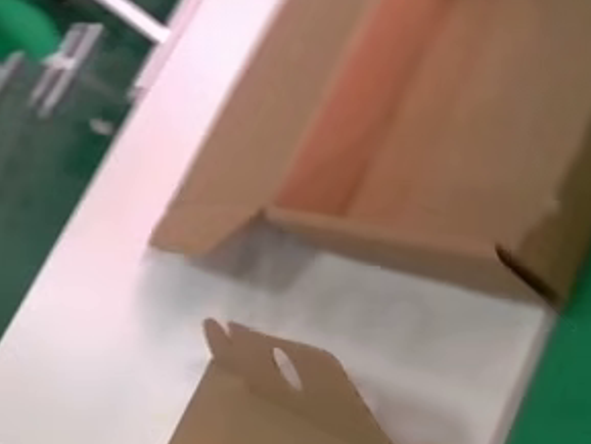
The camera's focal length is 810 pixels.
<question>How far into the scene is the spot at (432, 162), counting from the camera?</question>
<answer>approximately 48.6 cm</answer>
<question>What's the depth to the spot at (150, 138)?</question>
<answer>approximately 82.1 cm</answer>
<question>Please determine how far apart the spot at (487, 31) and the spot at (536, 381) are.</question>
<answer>approximately 23.0 cm</answer>
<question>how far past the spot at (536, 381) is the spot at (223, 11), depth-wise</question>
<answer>approximately 46.8 cm</answer>
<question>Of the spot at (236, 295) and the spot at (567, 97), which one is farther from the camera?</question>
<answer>the spot at (236, 295)</answer>
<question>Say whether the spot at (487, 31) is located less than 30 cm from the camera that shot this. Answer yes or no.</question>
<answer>no</answer>
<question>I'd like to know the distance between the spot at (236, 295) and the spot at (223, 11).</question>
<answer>approximately 38.7 cm</answer>
